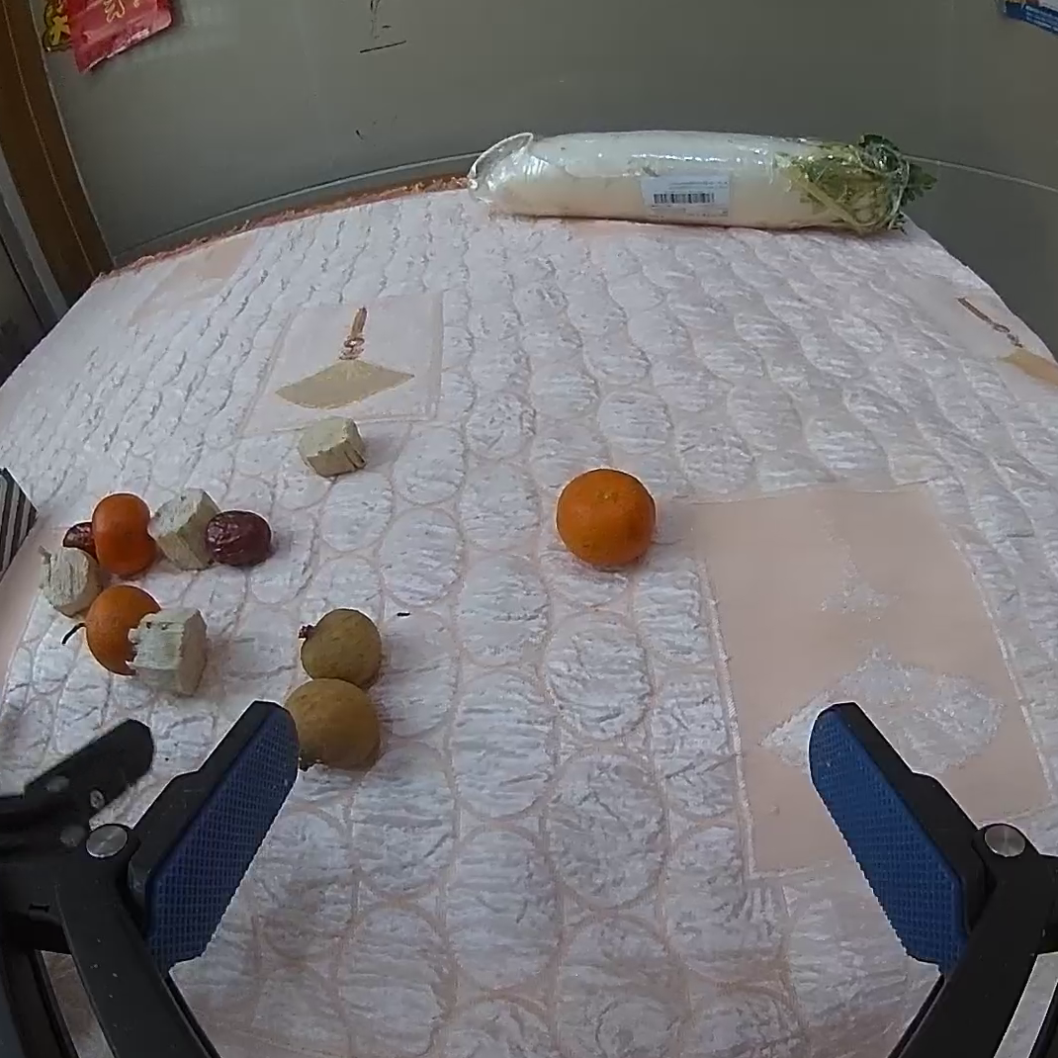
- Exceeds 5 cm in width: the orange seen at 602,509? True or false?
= false
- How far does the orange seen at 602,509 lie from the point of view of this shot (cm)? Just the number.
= 18.9
